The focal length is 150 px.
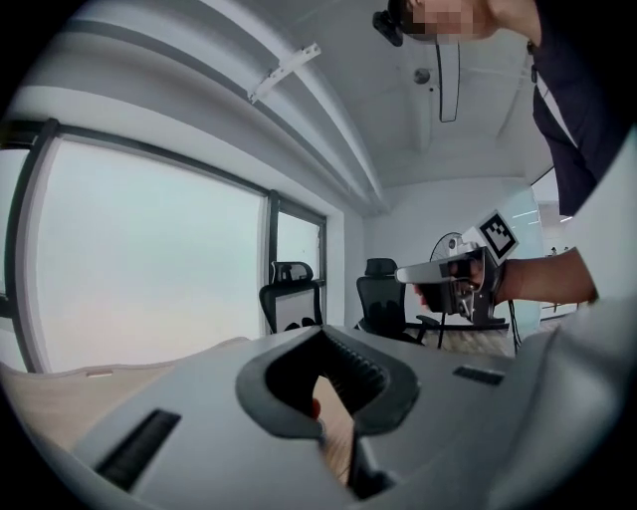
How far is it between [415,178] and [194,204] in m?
3.010

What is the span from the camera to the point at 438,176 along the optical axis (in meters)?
1.956

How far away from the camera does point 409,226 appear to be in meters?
2.246

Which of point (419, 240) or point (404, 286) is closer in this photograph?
point (404, 286)

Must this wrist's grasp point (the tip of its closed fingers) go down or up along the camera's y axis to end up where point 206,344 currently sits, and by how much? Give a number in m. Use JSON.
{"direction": "down", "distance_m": 0.521}

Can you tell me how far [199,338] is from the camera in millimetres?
720

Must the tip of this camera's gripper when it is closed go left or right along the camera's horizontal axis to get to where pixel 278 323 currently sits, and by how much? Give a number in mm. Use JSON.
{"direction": "left", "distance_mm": 243}

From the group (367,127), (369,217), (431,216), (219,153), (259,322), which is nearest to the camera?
(219,153)

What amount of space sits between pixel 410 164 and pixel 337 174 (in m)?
1.845

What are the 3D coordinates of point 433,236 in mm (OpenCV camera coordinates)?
(1838, -290, 2033)

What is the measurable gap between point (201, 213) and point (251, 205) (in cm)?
40.3

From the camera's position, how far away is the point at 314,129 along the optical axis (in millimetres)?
775

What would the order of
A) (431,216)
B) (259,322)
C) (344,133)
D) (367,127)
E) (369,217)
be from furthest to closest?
(369,217) > (431,216) > (367,127) > (259,322) > (344,133)

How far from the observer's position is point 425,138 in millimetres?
1737

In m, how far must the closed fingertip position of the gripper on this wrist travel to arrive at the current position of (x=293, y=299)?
0.924

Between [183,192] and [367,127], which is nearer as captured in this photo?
[183,192]

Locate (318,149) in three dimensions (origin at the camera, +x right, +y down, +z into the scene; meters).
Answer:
(0.002, -0.769, 0.968)

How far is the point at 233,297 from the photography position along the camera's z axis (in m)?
0.959

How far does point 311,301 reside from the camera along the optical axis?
1.106 m

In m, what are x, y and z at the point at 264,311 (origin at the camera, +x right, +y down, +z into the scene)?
(-0.302, 0.320, 0.792)

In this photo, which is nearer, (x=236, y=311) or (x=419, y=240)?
(x=236, y=311)

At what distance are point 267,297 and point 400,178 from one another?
9.228ft

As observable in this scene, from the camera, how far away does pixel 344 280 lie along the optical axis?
5.881ft

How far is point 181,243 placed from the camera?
68.0 cm

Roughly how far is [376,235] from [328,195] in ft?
4.626

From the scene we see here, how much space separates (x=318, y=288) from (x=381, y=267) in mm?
688

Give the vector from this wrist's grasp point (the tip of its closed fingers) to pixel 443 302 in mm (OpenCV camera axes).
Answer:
(176, 16, 67)
